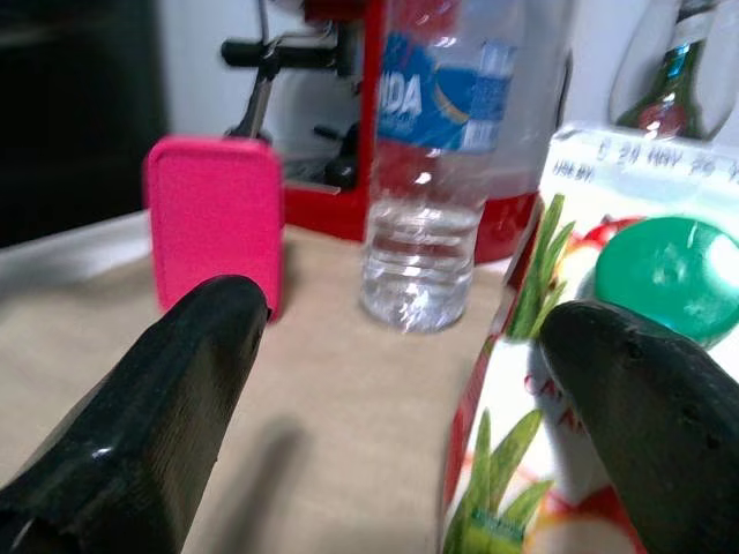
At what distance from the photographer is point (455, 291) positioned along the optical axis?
25.8 cm

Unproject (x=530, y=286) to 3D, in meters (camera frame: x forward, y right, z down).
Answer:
(0.114, 0.041, 0.003)

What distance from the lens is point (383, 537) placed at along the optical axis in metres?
0.134

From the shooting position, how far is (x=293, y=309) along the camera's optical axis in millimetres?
264

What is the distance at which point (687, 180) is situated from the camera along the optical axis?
10.6 centimetres

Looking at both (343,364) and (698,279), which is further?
(343,364)

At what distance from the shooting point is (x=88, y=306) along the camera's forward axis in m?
0.255

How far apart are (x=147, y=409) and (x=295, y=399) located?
0.135 m

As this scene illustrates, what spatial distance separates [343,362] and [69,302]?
160 millimetres

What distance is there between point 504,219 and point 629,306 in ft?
0.910

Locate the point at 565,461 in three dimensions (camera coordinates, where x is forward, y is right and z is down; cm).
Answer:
(10.4, 4.5, 4.1)

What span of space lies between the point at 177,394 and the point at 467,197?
19.6 cm

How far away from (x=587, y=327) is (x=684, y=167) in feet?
0.168

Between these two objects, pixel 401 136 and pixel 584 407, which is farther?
pixel 401 136

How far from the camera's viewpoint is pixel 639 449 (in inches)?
2.87

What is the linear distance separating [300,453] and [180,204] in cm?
13.6

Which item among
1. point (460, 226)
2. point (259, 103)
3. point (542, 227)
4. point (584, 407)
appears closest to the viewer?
point (584, 407)

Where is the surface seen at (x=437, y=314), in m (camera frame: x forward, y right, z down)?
(0.255, 0.039, 0.021)

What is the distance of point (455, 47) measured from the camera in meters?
0.198

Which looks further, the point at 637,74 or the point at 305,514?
the point at 637,74

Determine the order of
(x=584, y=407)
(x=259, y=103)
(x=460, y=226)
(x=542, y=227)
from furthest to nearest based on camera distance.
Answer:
1. (x=259, y=103)
2. (x=460, y=226)
3. (x=542, y=227)
4. (x=584, y=407)

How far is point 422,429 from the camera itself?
0.582ft

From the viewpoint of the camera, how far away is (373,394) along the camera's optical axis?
198 millimetres
